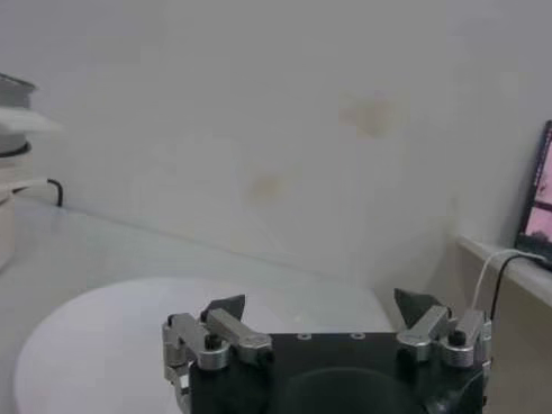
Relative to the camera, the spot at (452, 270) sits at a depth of 73 cm.
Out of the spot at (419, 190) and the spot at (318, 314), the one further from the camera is the spot at (419, 190).
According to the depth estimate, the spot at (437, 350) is 15 cm from the camera.
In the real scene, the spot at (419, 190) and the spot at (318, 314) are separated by 32 cm, point to point.
